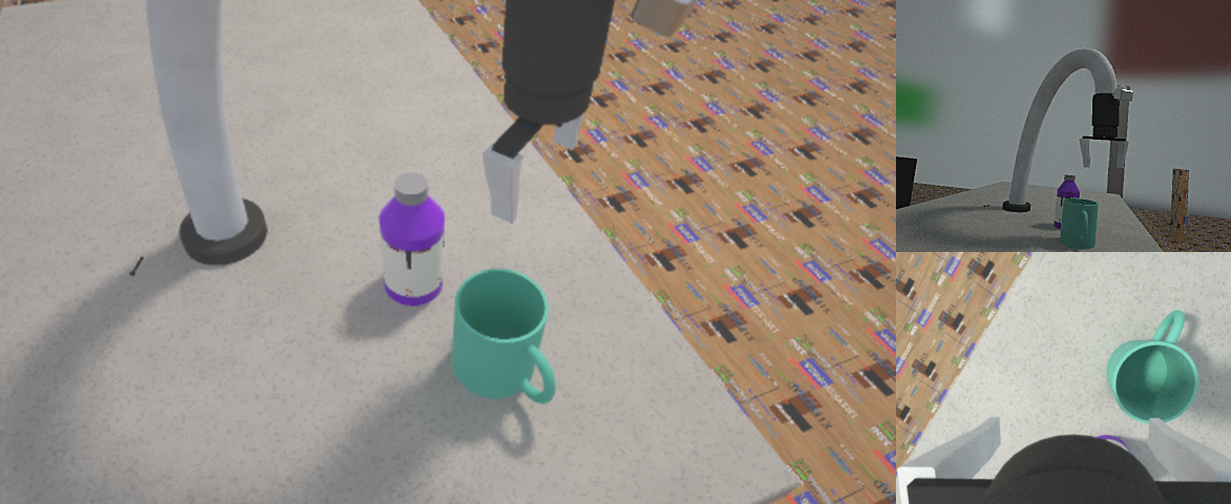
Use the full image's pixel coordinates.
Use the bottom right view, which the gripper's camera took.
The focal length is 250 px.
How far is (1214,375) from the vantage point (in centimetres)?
30.8

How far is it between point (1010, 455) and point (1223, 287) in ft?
1.142

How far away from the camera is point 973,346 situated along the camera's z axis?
3.361 ft

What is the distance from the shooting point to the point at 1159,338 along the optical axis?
28.3cm

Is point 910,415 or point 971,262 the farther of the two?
point 910,415

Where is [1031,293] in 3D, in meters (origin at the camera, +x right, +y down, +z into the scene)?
(-0.040, -0.106, 0.315)

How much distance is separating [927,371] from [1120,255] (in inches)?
39.57

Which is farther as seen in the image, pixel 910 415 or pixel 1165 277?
pixel 910 415

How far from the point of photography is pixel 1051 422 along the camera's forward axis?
340 millimetres

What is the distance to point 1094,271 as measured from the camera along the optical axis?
0.992 feet

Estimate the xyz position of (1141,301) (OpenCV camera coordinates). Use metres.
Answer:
(0.095, -0.094, 0.303)

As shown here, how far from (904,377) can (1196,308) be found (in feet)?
3.754

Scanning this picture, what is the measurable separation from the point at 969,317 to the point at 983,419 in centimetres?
76.8

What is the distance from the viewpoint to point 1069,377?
0.328 m

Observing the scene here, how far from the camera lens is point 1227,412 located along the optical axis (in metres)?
0.314

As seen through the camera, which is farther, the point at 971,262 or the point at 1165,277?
the point at 971,262

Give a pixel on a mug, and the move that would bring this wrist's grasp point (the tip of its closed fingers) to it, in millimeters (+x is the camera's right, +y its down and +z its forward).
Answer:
(1154, 374), offset (108, -38, 149)

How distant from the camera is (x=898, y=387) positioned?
1089 mm
